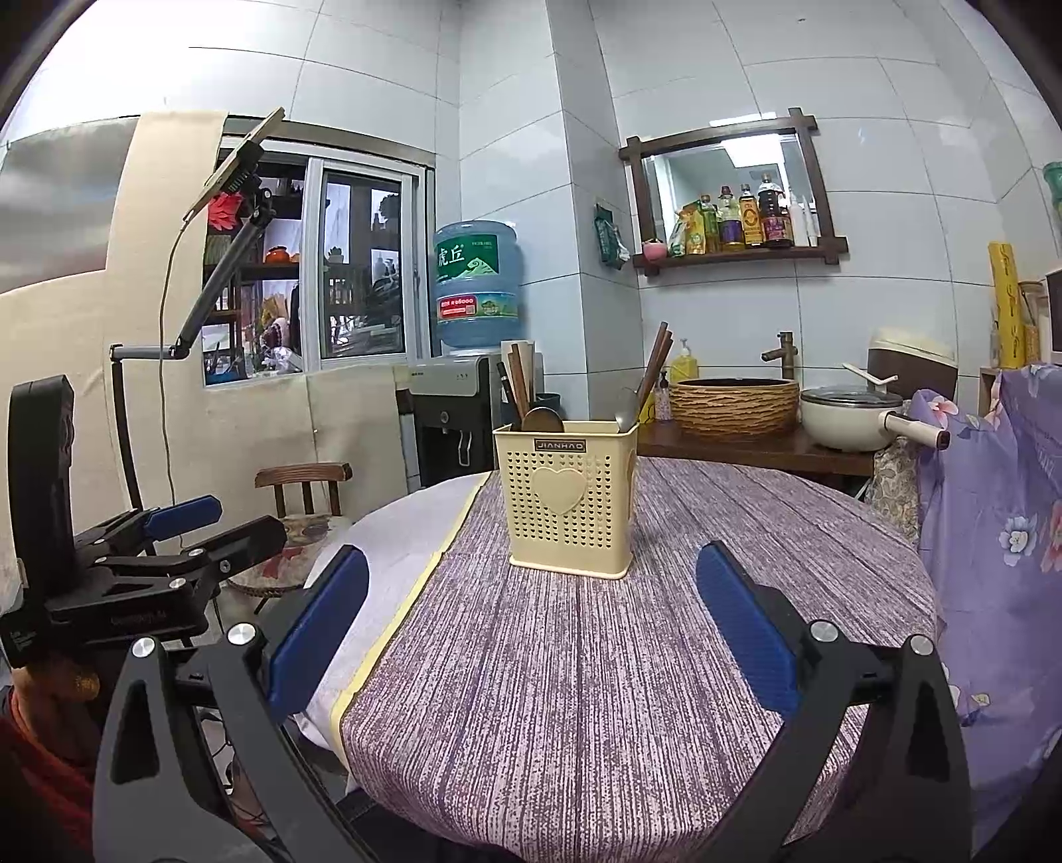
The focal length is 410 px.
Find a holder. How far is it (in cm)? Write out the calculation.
Pixel: (566, 506)
Edge pixels: (504, 495), (631, 501)
Apparent size = √((631 − 504)² + (501 − 495)²) = 127 px
Real size ≈ 13.3 cm
Depth = focal length × real size ÷ apparent size = 410 × 13.3 ÷ 127 = 42.9 cm
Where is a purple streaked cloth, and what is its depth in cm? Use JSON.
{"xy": [598, 664], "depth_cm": 27.2}
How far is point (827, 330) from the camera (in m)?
1.023
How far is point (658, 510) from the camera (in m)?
0.570
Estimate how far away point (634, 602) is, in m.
0.351
